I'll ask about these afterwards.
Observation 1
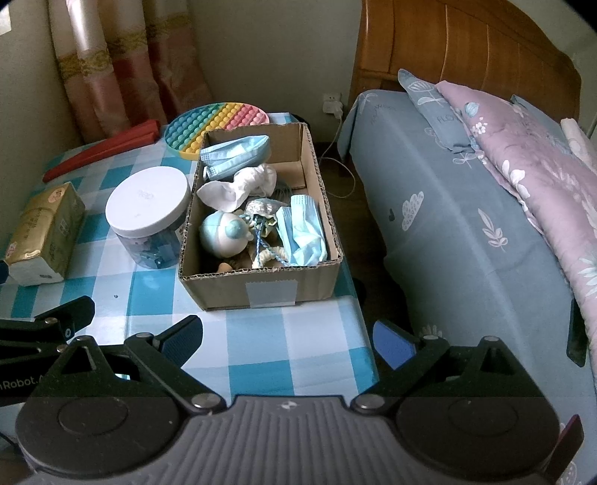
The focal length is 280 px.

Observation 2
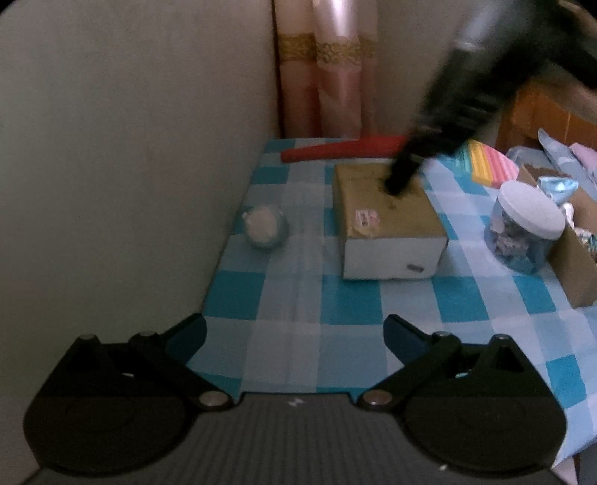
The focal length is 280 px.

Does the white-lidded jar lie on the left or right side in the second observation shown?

right

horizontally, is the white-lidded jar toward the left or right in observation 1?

left

